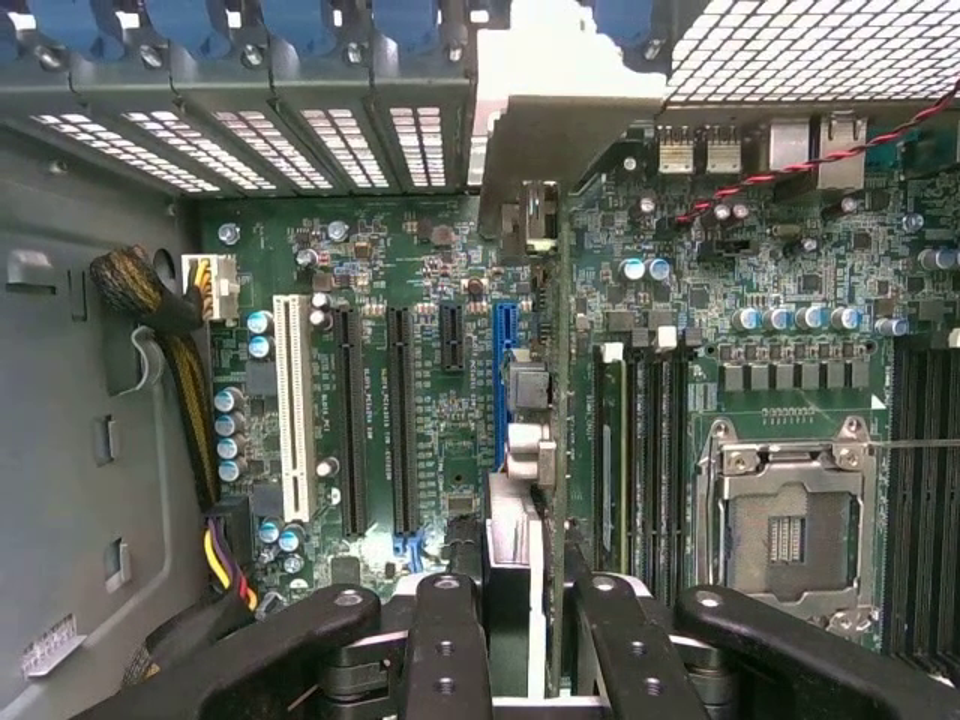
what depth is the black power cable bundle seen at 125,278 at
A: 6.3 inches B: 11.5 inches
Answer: A
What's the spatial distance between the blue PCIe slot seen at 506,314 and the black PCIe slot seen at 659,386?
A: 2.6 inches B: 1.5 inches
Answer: A
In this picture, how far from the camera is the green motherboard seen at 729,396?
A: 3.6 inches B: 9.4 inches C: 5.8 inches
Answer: B
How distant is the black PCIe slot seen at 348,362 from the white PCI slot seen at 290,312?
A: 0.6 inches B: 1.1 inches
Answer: B
